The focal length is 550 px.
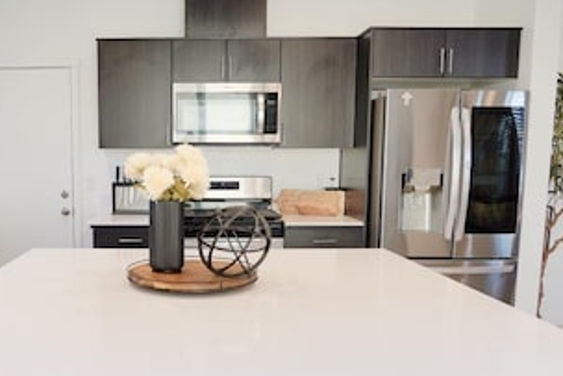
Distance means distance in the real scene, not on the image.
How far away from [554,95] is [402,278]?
2494 mm

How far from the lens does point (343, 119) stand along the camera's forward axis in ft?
13.5

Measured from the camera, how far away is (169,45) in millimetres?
3874

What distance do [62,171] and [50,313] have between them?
2912mm

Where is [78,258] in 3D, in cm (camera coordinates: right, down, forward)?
(-86, 30, 218)

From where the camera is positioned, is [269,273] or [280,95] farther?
[280,95]

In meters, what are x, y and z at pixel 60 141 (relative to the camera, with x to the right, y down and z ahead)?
(-1.73, -0.37, 4.05)

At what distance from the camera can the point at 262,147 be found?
4257 mm

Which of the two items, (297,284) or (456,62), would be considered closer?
(297,284)

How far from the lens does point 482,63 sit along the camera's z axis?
13.3ft

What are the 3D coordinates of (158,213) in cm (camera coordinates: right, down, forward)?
(-41, 9, 176)

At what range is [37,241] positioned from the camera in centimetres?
405

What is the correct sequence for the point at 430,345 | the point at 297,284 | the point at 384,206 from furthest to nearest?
the point at 384,206, the point at 297,284, the point at 430,345

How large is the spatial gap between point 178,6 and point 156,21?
7.8 inches

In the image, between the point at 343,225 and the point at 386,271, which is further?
the point at 343,225

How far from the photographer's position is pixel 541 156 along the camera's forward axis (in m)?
3.97

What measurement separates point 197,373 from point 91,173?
3354mm

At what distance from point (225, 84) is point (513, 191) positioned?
2.02 metres

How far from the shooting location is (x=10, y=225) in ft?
13.2

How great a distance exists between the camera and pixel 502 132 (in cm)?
390

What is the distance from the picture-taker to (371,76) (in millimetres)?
3981

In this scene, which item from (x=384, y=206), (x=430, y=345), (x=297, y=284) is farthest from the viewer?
(x=384, y=206)

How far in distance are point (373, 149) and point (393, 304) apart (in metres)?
2.31
